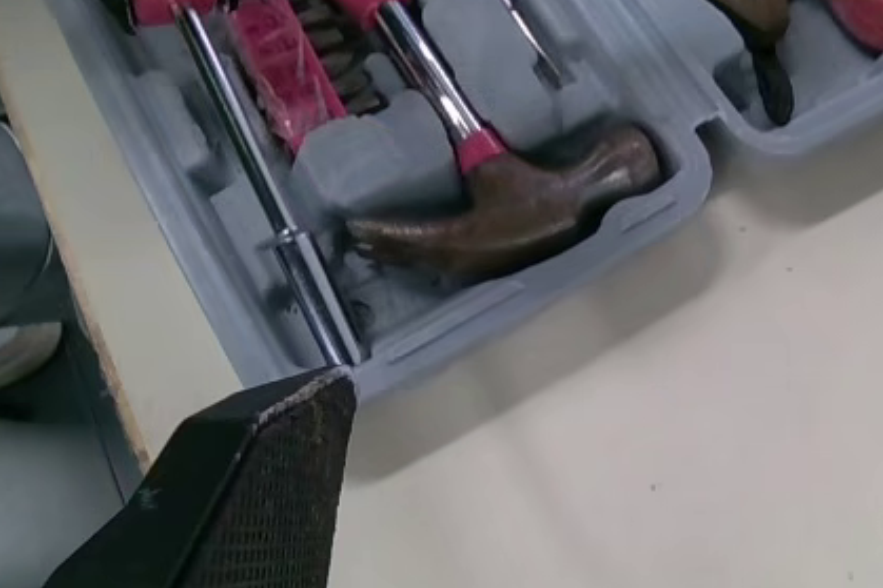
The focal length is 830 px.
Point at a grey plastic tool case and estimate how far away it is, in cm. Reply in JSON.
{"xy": [658, 60], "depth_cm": 20.0}
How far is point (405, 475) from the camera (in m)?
0.18
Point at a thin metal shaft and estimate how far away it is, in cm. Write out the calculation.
Pixel: (298, 253)
Edge pixels: (189, 12), (347, 363)
Apparent size = √((347 − 189)² + (363 − 12)²) = 385 px
True size ≈ 8.5 cm
Depth = focal length × true size ÷ apparent size = 830 × 8.5 ÷ 385 = 18.3 cm
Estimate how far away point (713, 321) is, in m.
0.20
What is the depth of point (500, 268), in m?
0.19
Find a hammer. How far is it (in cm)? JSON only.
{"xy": [527, 211], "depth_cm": 18.6}
